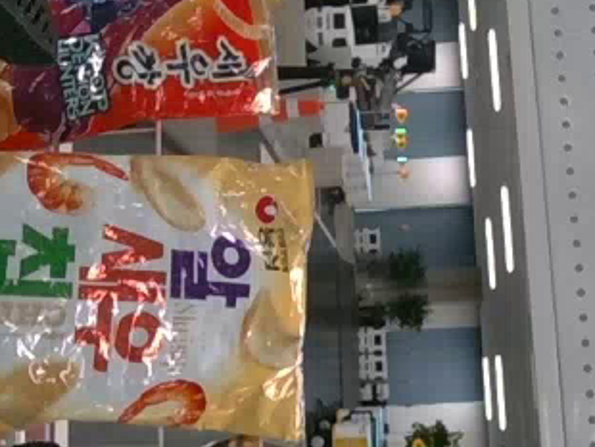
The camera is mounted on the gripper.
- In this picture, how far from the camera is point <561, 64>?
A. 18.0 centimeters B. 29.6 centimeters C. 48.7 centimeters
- C
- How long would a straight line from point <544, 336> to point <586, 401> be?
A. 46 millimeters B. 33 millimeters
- A
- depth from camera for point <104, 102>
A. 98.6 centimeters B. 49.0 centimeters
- B
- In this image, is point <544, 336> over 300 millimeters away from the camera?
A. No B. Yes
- B
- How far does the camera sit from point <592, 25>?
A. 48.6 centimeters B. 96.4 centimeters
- A
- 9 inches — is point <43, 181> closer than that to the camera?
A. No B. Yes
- A
